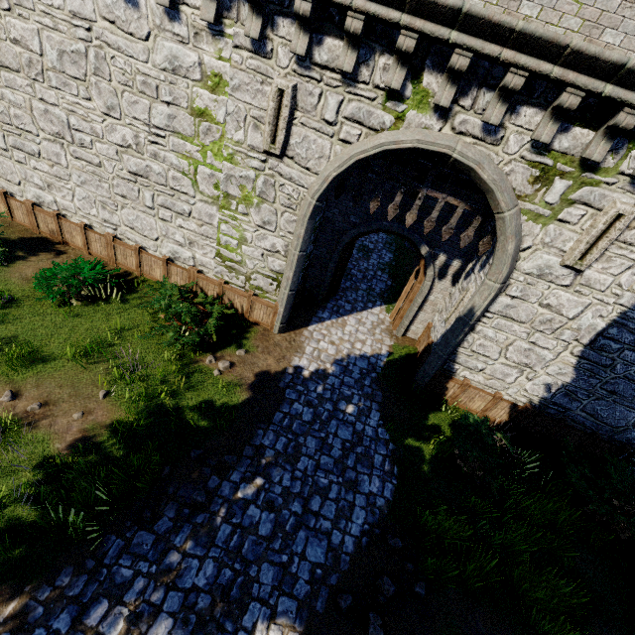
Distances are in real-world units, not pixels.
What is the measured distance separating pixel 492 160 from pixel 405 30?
9.54 feet

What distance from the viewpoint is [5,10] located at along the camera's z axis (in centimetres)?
755

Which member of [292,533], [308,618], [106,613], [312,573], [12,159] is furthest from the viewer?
[12,159]

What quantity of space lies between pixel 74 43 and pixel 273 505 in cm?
1153

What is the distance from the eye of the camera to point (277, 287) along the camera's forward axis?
980 cm

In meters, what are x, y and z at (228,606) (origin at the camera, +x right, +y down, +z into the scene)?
(-1.48, 4.82, 5.29)

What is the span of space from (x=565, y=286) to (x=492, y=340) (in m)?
2.14

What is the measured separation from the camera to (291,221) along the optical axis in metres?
8.48

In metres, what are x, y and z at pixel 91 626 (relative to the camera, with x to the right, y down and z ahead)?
(-3.36, 4.60, 4.73)

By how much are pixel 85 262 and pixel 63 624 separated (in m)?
8.61

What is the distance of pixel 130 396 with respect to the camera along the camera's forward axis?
24.8 ft

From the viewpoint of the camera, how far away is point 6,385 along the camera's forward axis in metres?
7.00

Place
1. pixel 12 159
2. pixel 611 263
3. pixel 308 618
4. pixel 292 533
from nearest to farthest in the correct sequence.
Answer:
pixel 308 618, pixel 292 533, pixel 611 263, pixel 12 159

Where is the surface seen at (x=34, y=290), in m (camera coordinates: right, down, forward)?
(-8.21, -0.79, 9.20)

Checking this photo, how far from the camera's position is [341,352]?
1074 cm

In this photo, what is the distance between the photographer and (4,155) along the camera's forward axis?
9906 millimetres

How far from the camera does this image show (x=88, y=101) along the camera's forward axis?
8.23 m

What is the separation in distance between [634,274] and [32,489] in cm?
1285

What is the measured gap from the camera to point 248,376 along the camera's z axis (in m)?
8.95

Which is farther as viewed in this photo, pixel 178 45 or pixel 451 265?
pixel 451 265

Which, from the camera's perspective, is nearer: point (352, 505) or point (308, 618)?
point (308, 618)

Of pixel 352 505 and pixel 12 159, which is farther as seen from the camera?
pixel 12 159

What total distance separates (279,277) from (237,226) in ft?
6.07
